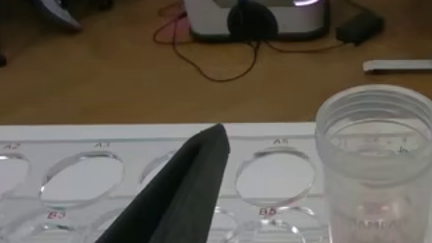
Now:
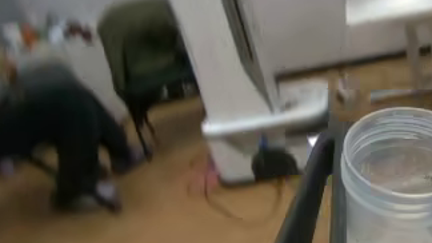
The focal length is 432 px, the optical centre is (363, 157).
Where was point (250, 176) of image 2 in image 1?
[224, 32]
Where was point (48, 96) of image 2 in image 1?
out of view
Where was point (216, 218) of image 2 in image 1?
[184, 70]
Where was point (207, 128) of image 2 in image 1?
out of view
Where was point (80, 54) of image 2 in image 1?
out of view
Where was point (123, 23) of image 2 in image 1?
out of view
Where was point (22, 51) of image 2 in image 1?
out of view
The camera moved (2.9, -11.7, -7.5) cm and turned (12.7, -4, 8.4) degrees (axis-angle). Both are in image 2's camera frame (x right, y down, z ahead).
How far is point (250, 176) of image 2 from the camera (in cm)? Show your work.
Match in image 1: (224, 32)
Lens distortion: small
Corrected for the turn = (224, 32) rotated by (-12.7, 4, -8.4) degrees = (252, 150)
Disparity in y = 150 − 176 = -26 px
Pixels from centre = 150 − 157 = -7 px
Depth = (focal length × move down − pixels from centre × move ahead) / disparity = (432 × (-11.7) − (-7) × (-7.5)) / (-26) = (-5054.4 − 52.5) / (-26) = -5106.9 / (-26) = 196.4 cm
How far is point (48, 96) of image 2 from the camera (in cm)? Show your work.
Match in image 1: out of view, so can't triangulate
Depth by eye ≈ 170.8 cm
